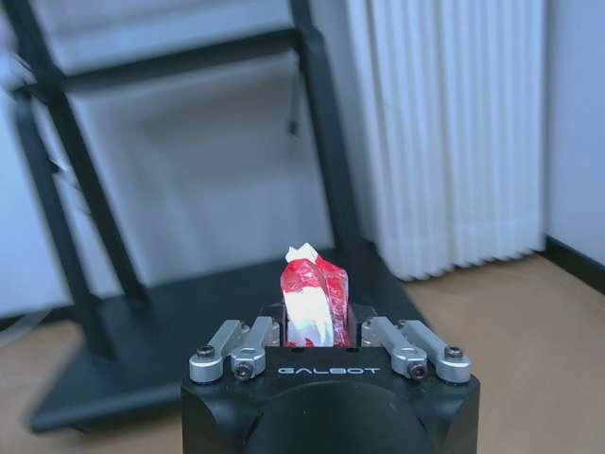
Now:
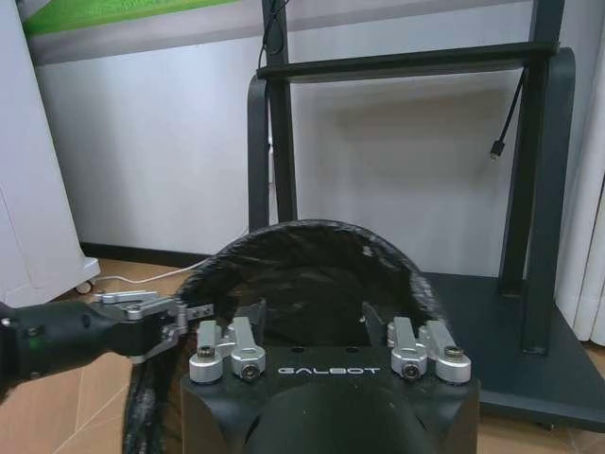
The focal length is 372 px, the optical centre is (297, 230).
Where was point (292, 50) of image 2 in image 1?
[63, 57]
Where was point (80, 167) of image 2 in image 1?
out of view
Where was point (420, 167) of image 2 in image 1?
[236, 160]
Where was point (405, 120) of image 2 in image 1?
[208, 117]
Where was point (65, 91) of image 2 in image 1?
out of view
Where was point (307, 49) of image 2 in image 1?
[84, 58]
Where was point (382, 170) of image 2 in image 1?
[201, 171]
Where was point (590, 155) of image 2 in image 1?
[365, 121]
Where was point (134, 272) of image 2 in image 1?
out of view
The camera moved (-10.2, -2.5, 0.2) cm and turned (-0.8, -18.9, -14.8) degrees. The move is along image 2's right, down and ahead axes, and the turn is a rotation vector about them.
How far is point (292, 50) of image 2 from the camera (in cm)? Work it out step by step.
Same point in image 1: (63, 57)
Lens distortion: small
With the camera's turn undone = (63, 57) rotated by (0.8, 18.9, 14.8) degrees = (252, 37)
Disparity in x = 252 - 292 = -40 px
Pixels from centre = 252 - 297 = -45 px
Depth = (focal length * move right - pixels from centre * move ahead) / disparity = (372 * (-10.2) - (-45) * 0.2) / (-40) = (-3794.4 - (-9)) / (-40) = -3785.4 / (-40) = 94.6 cm
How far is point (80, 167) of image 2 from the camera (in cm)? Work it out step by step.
Same point in image 1: out of view, so can't triangulate
Depth by eye: about 130.9 cm
